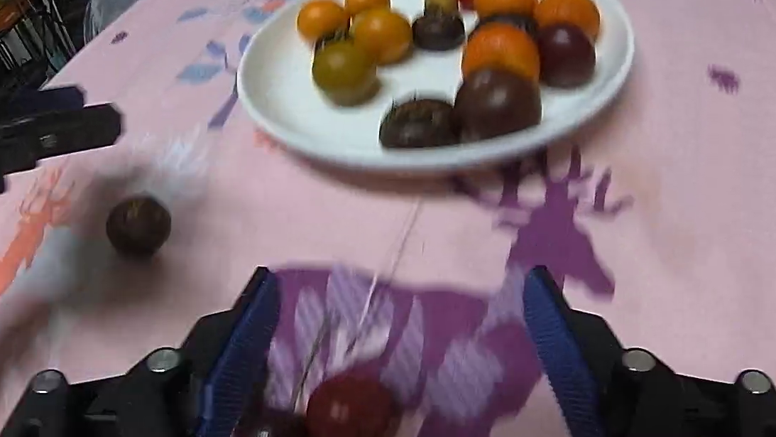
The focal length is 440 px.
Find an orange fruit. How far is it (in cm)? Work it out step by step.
Pixel: (500, 44)
Edge pixels: (464, 49), (538, 53)
Span in the image = √((538 − 464)² + (53 − 49)²) = 74 px
Physical span ≈ 4.0 cm
Depth = focal length × physical span / span in the image = 440 × 4.0 / 74 = 23.8 cm
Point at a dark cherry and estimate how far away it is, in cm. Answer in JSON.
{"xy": [568, 54], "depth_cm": 22.1}
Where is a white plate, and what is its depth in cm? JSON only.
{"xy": [280, 96], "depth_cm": 27.5}
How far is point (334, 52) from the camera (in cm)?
24.6
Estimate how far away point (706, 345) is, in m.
0.13
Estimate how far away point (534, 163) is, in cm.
21.4
